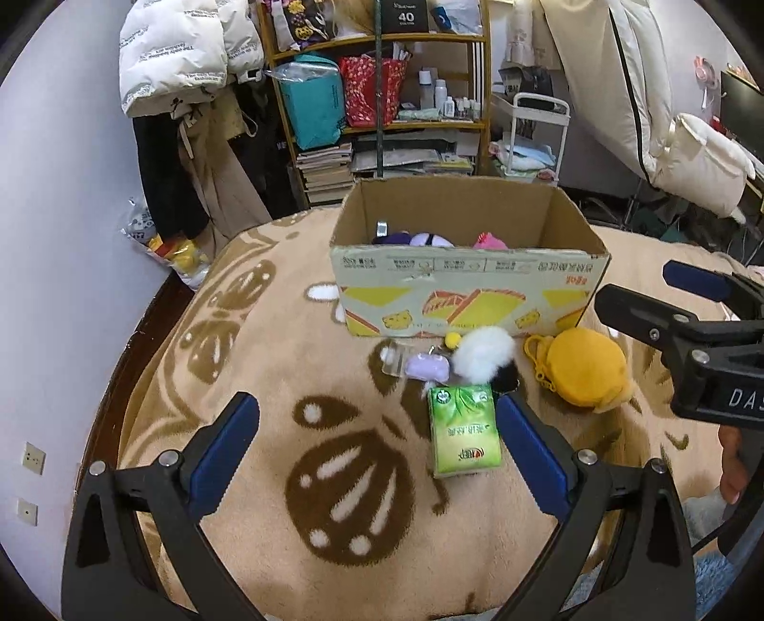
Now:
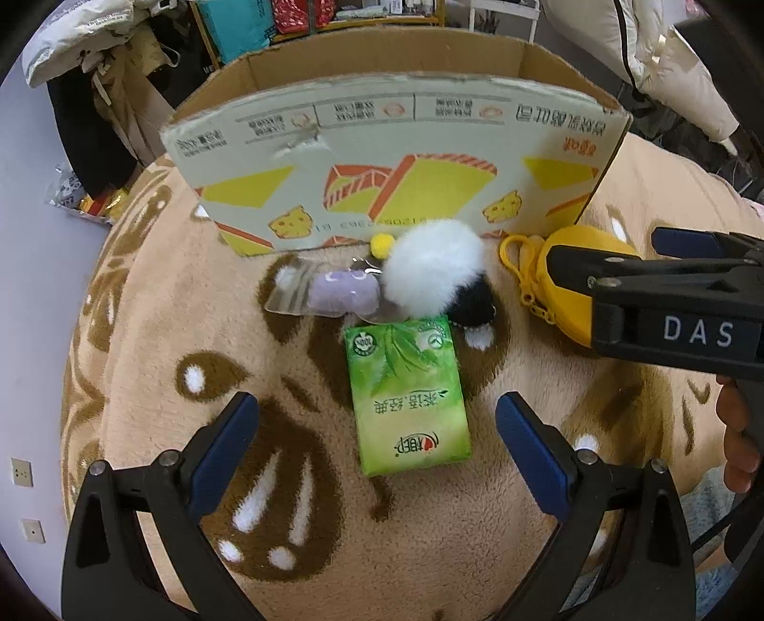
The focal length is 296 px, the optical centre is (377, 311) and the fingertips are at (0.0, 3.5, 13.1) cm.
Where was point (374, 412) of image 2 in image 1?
[448, 435]
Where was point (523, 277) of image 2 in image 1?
[538, 362]
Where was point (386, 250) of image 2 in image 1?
[455, 343]
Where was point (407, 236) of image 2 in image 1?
[469, 335]
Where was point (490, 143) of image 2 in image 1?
[522, 283]
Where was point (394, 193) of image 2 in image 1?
[465, 309]
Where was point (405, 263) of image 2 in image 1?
[468, 352]
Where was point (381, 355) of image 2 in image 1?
[453, 403]
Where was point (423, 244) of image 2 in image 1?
[479, 341]
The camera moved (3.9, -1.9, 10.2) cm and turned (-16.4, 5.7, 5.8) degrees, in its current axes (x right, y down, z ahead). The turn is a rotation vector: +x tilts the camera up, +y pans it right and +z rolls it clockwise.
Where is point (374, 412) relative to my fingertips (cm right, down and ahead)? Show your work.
Same point in image 1: (448, 435)
Lens distortion: too large to triangulate
Depth ≈ 12.8 cm
Right of the camera ≈ -0.1 cm
Down from the camera ≈ 4.6 cm
Offset = (right, down, depth) - fingertips = (-0.1, 4.6, 12.8) - (0.0, 3.5, 13.1) = (-0.1, 1.1, -0.3) cm
Is that point where the fingertips would close? yes
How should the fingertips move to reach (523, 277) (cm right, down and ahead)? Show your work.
Same point in image 1: (538, 362)
Lens distortion: too large to triangulate
Depth ≈ 16.7 cm
Right of the camera ≈ 9.1 cm
Down from the camera ≈ -2.1 cm
Offset = (right, down, depth) - fingertips = (9.1, -2.1, 16.7) - (0.0, 3.5, 13.1) = (9.1, -5.6, 3.6) cm
Is that point where the fingertips would close? no
